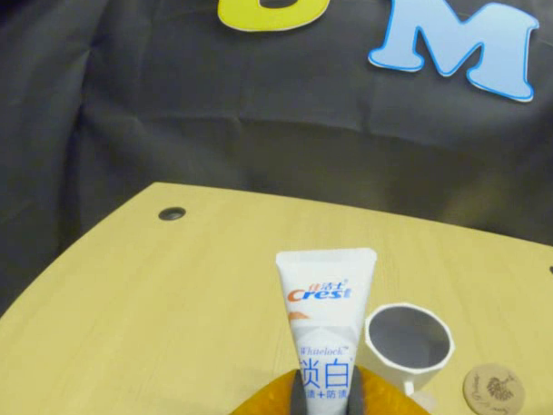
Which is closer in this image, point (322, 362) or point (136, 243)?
point (322, 362)

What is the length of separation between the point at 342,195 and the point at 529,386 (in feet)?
1.92

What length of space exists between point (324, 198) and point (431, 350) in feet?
1.71

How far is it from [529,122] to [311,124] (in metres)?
0.51

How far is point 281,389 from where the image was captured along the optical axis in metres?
0.10

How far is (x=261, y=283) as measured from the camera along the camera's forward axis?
39.6cm

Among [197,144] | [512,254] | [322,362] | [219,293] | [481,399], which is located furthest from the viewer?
[197,144]

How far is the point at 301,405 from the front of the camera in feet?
0.29

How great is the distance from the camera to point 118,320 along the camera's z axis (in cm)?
31.2

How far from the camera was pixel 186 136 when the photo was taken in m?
0.72

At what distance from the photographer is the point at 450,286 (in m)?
0.40

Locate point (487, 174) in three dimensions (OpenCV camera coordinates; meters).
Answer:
(0.470, -0.108, 0.537)

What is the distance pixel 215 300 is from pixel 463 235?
0.56m

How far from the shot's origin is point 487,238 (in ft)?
1.84

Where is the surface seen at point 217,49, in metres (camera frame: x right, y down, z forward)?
(-0.152, -0.421, 0.576)

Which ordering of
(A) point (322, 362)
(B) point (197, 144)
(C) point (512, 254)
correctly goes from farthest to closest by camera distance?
(B) point (197, 144), (C) point (512, 254), (A) point (322, 362)

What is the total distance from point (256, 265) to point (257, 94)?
43.3 centimetres

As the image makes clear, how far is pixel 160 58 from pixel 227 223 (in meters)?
0.53

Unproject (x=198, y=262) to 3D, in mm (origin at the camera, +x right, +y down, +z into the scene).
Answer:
(-124, 93, 435)

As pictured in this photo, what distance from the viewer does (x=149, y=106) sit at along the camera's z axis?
694 mm

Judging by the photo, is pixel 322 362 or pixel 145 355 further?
pixel 145 355

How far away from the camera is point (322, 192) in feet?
2.25
